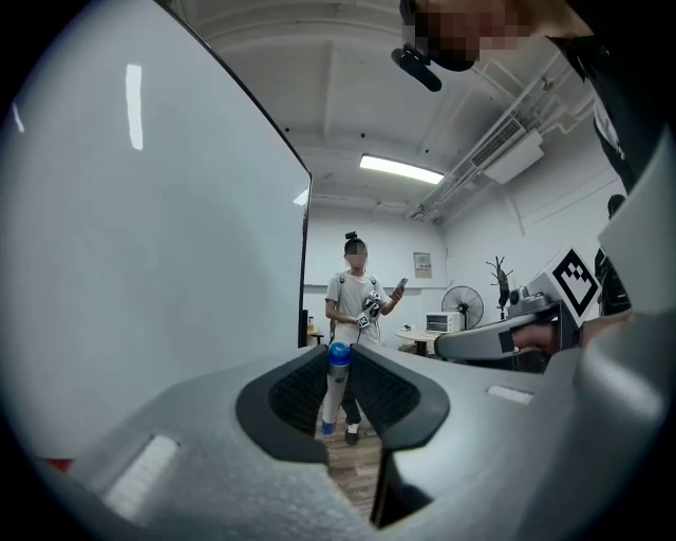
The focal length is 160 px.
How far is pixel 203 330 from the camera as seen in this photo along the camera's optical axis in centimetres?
21.9

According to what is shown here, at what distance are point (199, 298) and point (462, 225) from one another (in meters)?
3.993

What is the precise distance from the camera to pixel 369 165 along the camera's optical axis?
1795mm

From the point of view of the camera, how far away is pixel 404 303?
302.0 centimetres

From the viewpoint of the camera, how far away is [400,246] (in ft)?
10.576

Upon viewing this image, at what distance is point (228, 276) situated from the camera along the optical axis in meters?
0.282

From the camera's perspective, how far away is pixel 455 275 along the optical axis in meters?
2.956

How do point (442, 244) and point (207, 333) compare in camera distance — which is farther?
point (442, 244)

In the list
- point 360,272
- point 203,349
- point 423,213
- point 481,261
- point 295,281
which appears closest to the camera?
point 203,349

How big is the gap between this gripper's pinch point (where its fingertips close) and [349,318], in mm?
1085

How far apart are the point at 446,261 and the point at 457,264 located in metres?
0.345

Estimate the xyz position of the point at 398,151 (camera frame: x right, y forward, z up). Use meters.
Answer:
(0.957, 2.085, 1.820)

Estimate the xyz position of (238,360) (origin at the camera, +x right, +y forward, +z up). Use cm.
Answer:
(-21.0, 27.7, -19.8)

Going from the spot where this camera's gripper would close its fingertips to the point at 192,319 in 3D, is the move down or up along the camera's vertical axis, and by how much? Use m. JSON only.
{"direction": "down", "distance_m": 0.033}

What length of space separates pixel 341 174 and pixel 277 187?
2.597 meters

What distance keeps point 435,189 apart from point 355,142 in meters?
1.661

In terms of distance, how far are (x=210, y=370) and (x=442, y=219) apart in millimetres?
4379

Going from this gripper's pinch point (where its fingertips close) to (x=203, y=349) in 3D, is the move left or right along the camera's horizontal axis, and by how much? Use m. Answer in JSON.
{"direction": "left", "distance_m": 0.243}

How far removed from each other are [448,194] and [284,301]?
3429 millimetres

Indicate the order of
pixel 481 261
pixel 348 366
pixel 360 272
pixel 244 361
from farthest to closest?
pixel 481 261, pixel 360 272, pixel 244 361, pixel 348 366

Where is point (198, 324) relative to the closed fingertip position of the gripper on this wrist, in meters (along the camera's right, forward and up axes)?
(-0.245, 0.101, -0.044)

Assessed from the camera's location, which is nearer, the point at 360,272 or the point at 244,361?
the point at 244,361

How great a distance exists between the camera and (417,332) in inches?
79.26

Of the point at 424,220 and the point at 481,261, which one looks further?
the point at 424,220

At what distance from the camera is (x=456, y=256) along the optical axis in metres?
2.955

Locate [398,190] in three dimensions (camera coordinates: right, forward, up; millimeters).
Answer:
(1227, 2908, 1547)

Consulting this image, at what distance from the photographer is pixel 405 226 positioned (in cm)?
333.2
